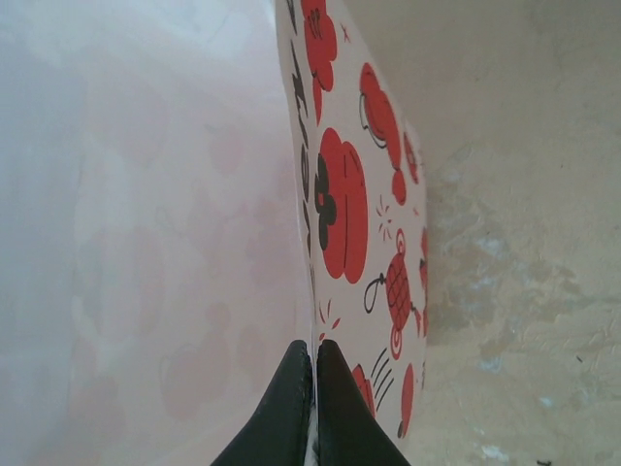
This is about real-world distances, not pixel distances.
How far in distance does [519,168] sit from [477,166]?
3.5 centimetres

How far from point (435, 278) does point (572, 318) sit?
0.367 ft

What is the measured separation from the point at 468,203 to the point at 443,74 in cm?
13.4

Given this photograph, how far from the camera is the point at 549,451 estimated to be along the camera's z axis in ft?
0.987

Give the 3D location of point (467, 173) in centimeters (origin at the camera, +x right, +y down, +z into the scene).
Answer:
(14.9, -5.4, 35.7)

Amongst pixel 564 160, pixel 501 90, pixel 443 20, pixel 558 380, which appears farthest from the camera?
pixel 443 20

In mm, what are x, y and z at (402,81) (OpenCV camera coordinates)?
(97, -154, 393)

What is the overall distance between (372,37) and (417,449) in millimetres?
410

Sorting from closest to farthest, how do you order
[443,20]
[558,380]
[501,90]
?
[558,380], [501,90], [443,20]

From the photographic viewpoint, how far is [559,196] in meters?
0.328

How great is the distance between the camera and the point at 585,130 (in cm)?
33.0

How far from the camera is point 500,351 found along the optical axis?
32.4cm

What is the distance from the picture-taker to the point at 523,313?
323 mm

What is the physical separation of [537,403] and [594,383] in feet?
0.147

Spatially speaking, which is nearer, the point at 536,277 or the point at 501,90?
the point at 536,277

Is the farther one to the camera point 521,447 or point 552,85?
point 552,85

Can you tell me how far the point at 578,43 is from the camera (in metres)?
0.343

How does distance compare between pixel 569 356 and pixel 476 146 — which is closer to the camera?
pixel 569 356

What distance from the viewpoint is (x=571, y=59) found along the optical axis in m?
0.343

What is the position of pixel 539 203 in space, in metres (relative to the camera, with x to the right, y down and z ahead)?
(0.202, -0.024, 0.332)

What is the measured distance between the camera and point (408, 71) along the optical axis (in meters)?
0.392

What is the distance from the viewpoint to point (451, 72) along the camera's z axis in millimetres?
377

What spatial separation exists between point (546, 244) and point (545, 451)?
0.167m
